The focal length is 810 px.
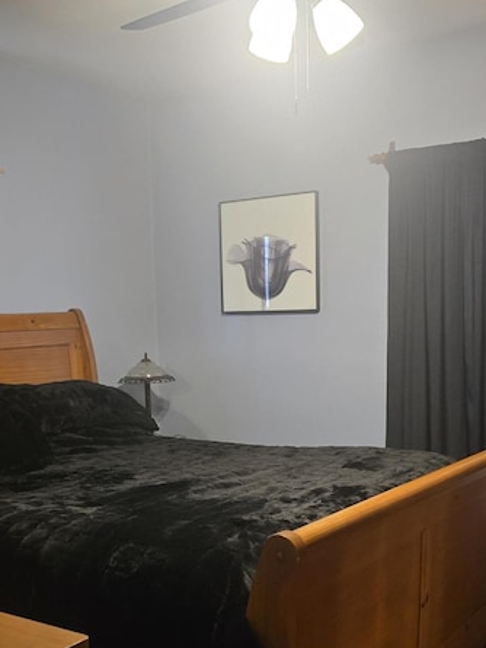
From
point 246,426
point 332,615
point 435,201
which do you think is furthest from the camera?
point 246,426

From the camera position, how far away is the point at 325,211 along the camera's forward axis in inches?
169

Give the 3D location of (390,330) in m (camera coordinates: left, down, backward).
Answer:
(-0.72, 0.04, -4.03)

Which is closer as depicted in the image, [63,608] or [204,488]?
[63,608]

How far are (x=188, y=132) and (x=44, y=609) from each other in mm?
3350

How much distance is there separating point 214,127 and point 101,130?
640mm

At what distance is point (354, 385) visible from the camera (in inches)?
167

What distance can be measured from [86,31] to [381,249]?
1.72 metres

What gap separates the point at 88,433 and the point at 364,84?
2.20 meters

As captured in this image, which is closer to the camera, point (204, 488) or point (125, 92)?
point (204, 488)

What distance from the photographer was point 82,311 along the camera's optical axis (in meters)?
4.42

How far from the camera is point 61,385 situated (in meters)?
3.77

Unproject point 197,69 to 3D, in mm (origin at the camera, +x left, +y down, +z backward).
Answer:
(237, -1295, -4233)

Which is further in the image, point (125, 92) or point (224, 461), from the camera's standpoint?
point (125, 92)

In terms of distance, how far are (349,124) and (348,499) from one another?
2383 mm

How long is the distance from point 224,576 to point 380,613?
0.50 m

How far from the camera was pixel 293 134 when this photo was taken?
440cm

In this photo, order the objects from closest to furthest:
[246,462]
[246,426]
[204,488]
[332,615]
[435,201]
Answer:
[332,615] → [204,488] → [246,462] → [435,201] → [246,426]

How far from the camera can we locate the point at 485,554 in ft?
8.85

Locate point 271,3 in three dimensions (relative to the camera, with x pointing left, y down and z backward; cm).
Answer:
(-8, -90, -236)

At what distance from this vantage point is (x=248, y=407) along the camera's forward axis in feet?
15.2

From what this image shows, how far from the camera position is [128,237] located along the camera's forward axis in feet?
15.7

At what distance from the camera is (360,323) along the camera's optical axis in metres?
4.21
